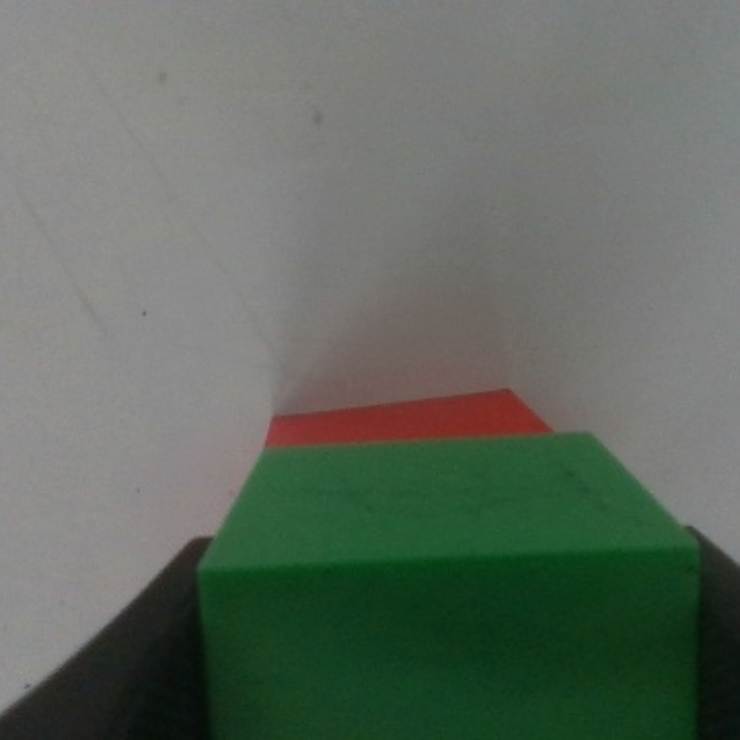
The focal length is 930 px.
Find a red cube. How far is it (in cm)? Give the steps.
Location: (410, 420)
Edge pixels: (271, 427), (531, 410)
Span in pixels = √((531 - 271)² + (427 - 410)²) = 261 px
Physical span ≈ 5.3 cm
Depth = focal length × physical span / span in pixels = 930 × 5.3 / 261 = 18.9 cm
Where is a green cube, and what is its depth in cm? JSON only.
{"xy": [453, 599], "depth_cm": 10.0}
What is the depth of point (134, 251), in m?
0.18
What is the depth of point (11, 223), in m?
0.18
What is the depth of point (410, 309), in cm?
18.7
